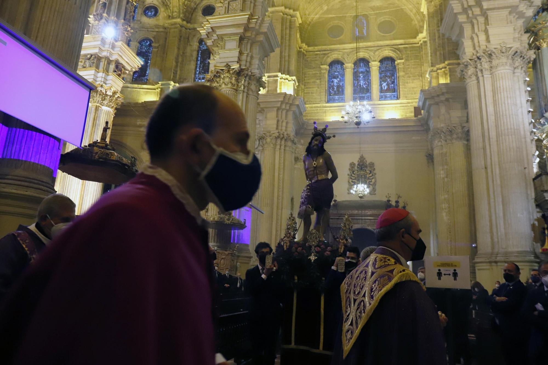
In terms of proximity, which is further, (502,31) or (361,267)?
(502,31)

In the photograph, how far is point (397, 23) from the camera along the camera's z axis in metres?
22.5

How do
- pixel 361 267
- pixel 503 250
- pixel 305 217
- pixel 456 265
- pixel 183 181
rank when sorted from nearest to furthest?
1. pixel 183 181
2. pixel 361 267
3. pixel 456 265
4. pixel 305 217
5. pixel 503 250

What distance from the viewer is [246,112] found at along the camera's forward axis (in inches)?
459

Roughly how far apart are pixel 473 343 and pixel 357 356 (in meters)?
7.53

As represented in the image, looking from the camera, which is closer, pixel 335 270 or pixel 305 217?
pixel 335 270

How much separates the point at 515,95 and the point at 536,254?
4.63 m

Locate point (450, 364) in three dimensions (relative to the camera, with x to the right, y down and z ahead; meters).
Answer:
(2.01, 2.08, 4.35)

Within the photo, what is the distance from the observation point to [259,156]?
1838 cm

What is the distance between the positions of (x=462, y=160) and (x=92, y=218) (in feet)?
56.5

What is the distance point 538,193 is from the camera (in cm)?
1277

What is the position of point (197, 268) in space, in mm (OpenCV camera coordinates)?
(-172, 194, 855)

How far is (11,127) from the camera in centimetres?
429

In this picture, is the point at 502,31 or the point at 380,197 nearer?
the point at 502,31

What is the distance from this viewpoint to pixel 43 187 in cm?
444

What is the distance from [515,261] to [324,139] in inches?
280

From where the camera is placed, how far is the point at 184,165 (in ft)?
3.31

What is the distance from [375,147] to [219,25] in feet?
37.6

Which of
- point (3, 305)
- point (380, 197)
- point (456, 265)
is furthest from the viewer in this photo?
point (380, 197)

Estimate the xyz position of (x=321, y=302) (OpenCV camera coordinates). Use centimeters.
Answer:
(66, 168, 532)

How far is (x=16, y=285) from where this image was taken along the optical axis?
2.54 ft

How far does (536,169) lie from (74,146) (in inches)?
681

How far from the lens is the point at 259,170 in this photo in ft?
3.63
